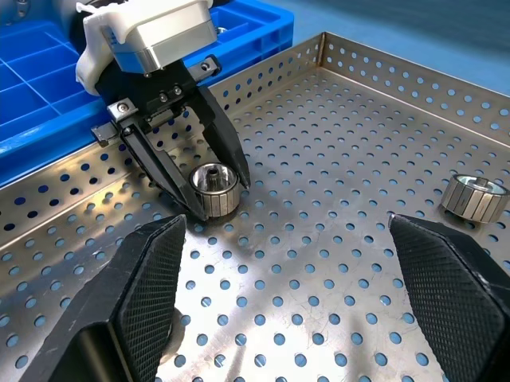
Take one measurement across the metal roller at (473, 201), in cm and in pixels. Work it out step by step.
True span ≈ 3.0 cm
Edges: (466, 218), (485, 178)
Span in the image = sqrt((485 - 466)^2 + (218 - 178)^2) = 44 px
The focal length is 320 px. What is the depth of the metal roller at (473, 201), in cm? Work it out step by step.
Distance from the camera = focal length * true span / span in the image = 320 * 3.0 / 44 = 21.8 cm
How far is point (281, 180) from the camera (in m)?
0.248
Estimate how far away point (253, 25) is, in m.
0.350
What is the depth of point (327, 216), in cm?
22.3
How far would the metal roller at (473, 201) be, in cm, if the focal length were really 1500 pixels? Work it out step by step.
Distance from the camera = focal length * true span / span in the image = 1500 * 3.0 / 44 = 102.3 cm
